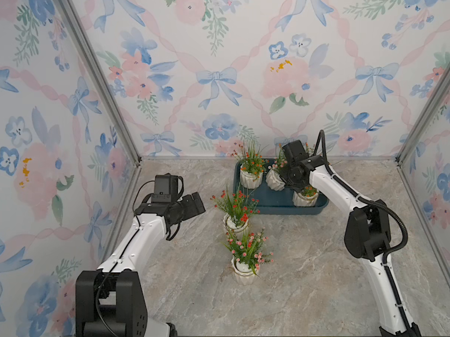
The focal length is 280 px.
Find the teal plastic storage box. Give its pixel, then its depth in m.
(265, 180), 1.096 m
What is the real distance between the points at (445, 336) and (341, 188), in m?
0.548
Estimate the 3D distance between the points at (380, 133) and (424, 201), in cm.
32.8
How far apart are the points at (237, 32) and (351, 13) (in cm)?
34.6
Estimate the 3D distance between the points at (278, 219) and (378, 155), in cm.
58.7
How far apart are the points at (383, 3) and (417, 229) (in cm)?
75.5
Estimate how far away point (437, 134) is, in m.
1.044
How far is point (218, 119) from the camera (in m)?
1.115
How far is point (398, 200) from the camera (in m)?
1.096
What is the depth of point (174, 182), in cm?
72.0
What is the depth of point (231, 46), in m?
0.908
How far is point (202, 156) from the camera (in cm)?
124.6
